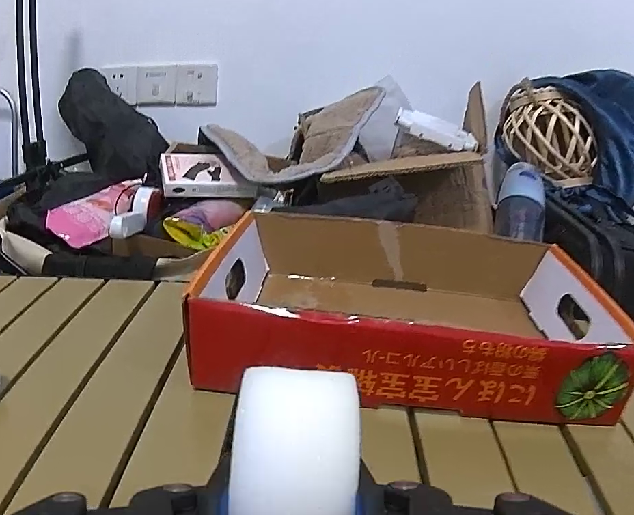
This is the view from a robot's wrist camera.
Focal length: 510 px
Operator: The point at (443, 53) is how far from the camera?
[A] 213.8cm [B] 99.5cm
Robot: B
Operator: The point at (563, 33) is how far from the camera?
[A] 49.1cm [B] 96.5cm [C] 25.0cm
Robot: B
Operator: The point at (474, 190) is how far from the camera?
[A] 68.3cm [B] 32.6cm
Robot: A
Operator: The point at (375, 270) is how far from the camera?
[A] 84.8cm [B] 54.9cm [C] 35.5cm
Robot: B
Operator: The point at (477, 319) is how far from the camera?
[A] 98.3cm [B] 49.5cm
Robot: B
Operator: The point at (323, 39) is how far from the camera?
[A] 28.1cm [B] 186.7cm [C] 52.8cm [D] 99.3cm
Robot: D
